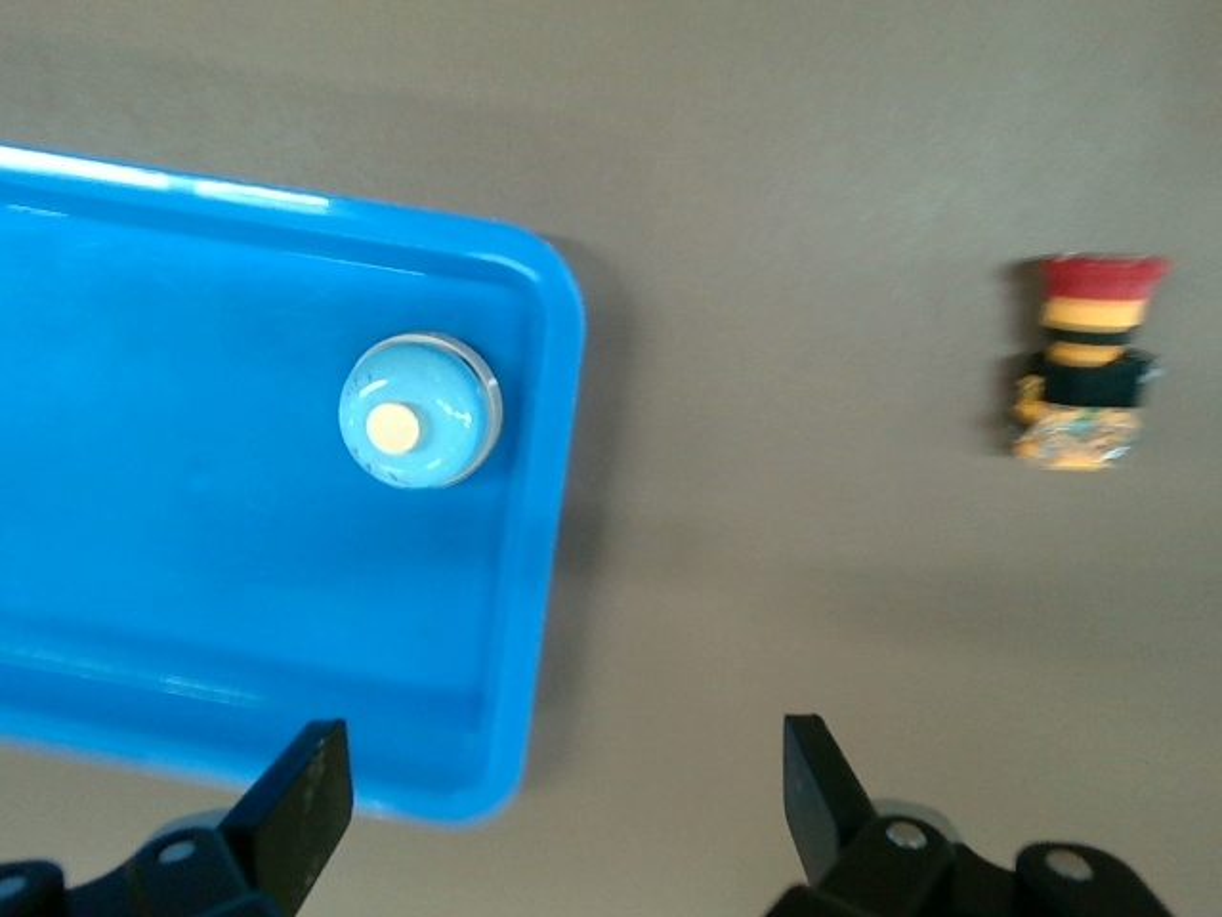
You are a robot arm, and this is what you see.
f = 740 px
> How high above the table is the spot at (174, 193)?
Around 3.3 cm.
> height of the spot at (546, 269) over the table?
Around 3.2 cm.
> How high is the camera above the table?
Around 30.4 cm.
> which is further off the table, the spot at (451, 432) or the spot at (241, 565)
The spot at (451, 432).
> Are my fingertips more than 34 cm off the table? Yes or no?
No.
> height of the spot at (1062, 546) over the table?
Around 0.0 cm.
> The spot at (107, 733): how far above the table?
Around 2.2 cm.
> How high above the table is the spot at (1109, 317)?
Around 2.9 cm.
